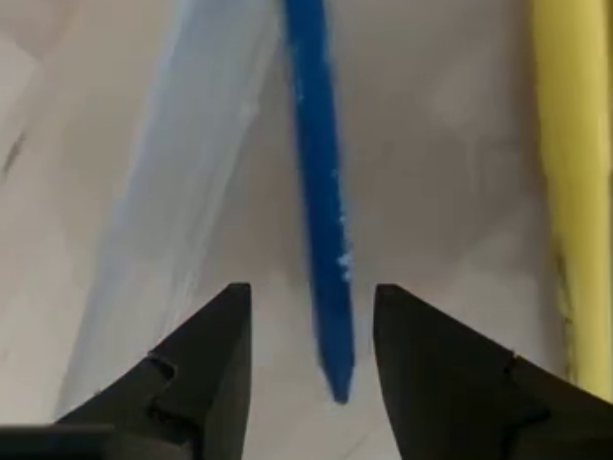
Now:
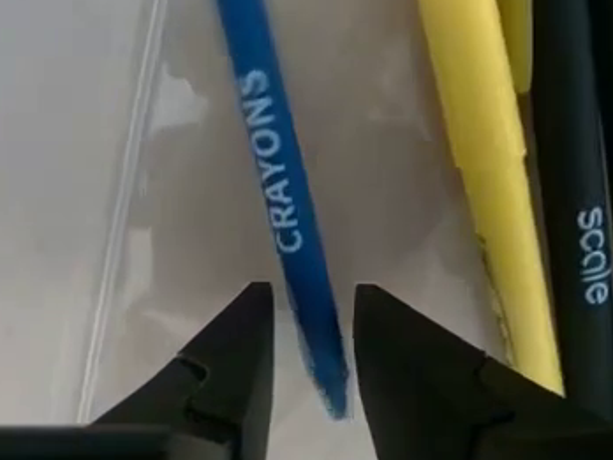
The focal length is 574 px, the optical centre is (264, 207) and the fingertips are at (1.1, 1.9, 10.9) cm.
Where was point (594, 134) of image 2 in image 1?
out of view
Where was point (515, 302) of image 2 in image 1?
[584, 307]
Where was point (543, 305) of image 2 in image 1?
[608, 312]
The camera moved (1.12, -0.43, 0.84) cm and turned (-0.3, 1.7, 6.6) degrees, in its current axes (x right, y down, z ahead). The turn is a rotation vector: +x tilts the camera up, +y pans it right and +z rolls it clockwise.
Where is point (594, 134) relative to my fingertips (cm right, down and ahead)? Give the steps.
Match in image 1: out of view, so can't triangulate
Depth by eye ≈ 9.2 cm
Right of the camera = (x - centre x) · depth / focal length = (594 - 264) · 9.2 / 574 = 5.3 cm
Down from the camera = (y - centre y) · depth / focal length = (134 - 207) · 9.2 / 574 = -1.2 cm
Offset = (right, down, depth) - fingertips = (5.3, -1.2, 9.2) - (1.1, 1.9, 10.9) = (4.2, -3.1, -1.7) cm
Between the fingers? no
